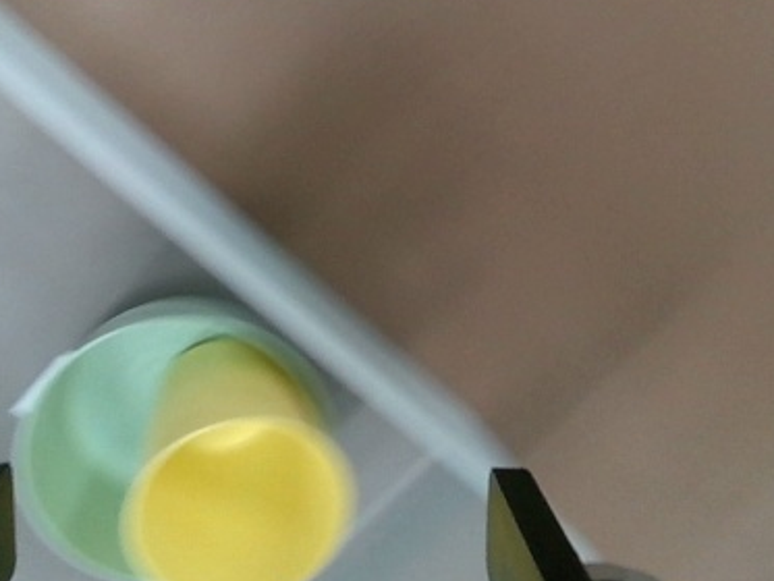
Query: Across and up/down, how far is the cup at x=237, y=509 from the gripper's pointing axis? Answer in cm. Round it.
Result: left 2 cm, down 7 cm
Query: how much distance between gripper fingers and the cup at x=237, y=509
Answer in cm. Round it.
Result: 15 cm
